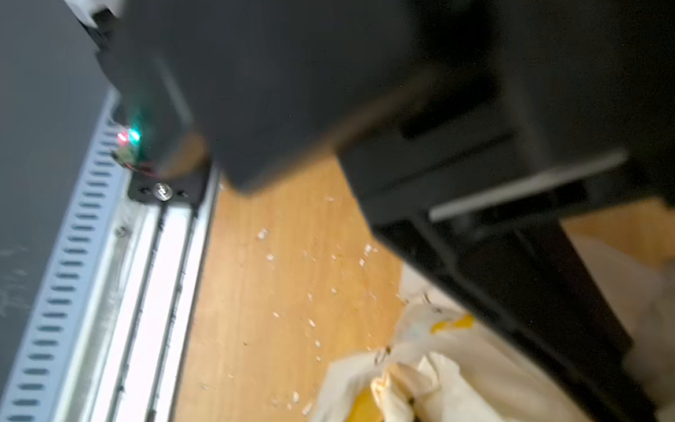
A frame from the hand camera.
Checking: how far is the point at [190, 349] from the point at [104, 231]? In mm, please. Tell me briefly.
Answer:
Just about 141 mm.
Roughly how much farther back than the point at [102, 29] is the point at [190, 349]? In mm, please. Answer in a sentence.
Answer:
The gap is 57 mm.
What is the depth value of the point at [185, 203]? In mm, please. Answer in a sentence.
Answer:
That's 426 mm.
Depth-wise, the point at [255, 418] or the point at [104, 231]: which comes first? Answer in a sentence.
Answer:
The closer one is the point at [255, 418].
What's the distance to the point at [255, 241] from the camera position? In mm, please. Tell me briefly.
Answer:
Maybe 417 mm.
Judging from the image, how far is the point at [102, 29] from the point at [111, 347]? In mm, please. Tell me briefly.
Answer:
About 250 mm, straight-line.
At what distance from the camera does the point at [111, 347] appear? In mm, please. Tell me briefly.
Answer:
Close to 378 mm.
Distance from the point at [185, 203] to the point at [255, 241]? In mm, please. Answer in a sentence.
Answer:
My estimate is 82 mm.
